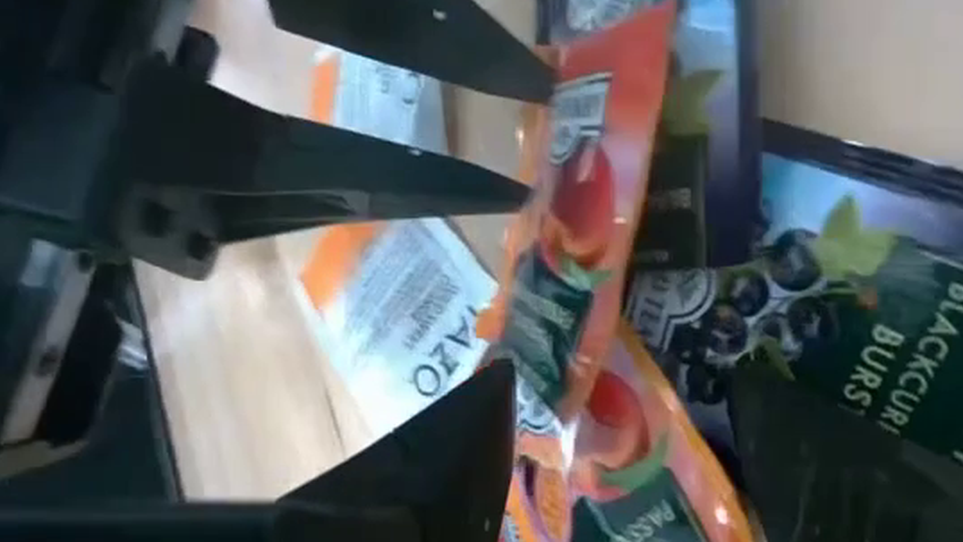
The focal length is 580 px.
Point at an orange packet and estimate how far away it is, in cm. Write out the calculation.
Pixel: (555, 308)
Endpoints: (532, 386), (617, 25)
Size in the image = sqrt((617 - 532)^2 + (386 - 25)^2) = 371 px
Real size ≈ 7.9 cm
Depth = focal length * real size / size in the image = 580 * 7.9 / 371 = 12.4 cm
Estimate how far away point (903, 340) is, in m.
0.091
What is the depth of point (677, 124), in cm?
11.3
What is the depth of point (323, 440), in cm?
23.2
